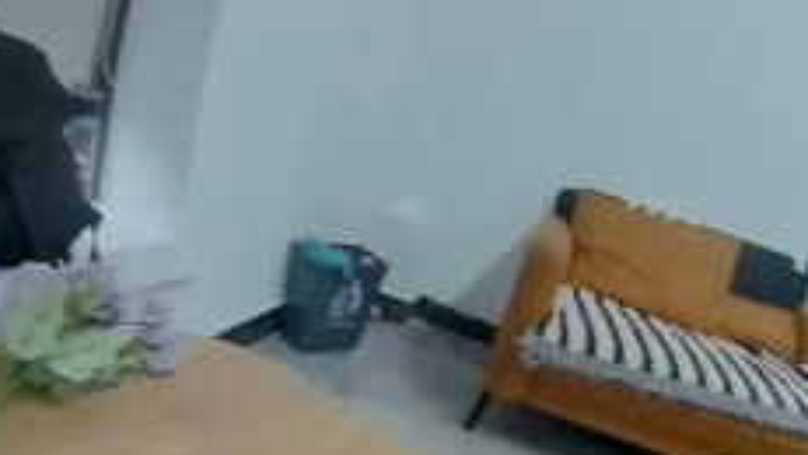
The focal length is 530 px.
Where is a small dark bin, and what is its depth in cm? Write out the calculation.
Position in the image: (334, 281)
Endpoints: (286, 291), (372, 306)
Apparent size = sqrt((372 - 286)^2 + (306 - 291)^2) = 87 px
Real size: about 25.3 cm
Distance = focal length * real size / apparent size = 530 * 25.3 / 87 = 154.1 cm
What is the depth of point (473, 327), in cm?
188.3
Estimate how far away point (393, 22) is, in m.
1.625
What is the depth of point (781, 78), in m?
1.424
